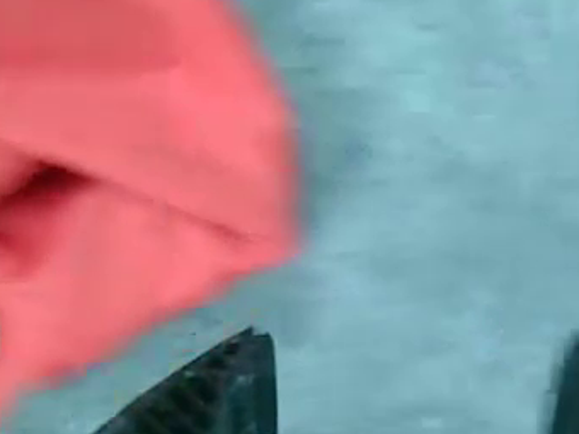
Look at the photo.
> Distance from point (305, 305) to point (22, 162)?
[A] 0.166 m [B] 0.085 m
B
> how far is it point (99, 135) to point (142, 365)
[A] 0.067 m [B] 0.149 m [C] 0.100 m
A
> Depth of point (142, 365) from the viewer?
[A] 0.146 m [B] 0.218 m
B
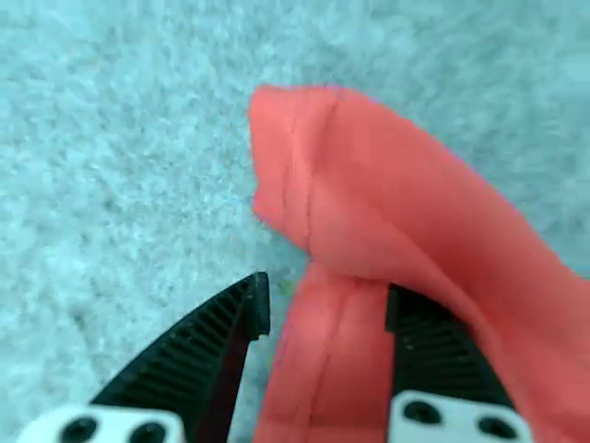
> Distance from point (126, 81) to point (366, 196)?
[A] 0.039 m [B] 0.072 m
B
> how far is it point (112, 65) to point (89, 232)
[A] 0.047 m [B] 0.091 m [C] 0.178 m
A
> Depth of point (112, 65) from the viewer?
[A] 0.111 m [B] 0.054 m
A
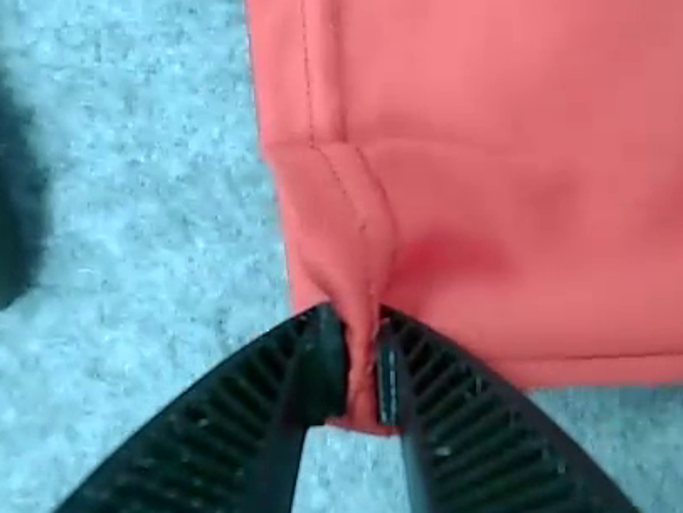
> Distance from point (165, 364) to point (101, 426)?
0.019 m
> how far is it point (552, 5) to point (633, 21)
0.016 m
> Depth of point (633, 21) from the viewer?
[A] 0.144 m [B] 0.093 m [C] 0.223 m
A
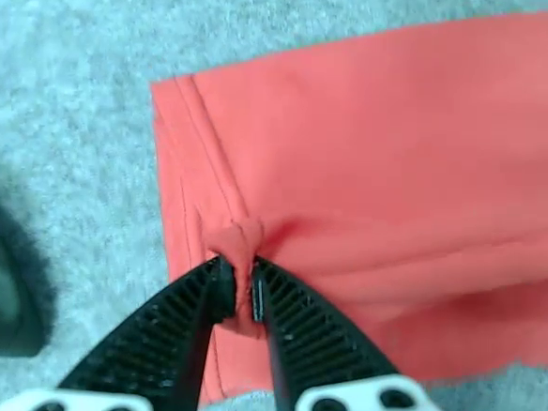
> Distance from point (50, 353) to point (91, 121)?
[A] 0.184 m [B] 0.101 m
B
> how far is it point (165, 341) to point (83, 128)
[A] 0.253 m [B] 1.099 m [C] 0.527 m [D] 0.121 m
D
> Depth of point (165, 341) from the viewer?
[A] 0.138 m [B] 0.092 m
B
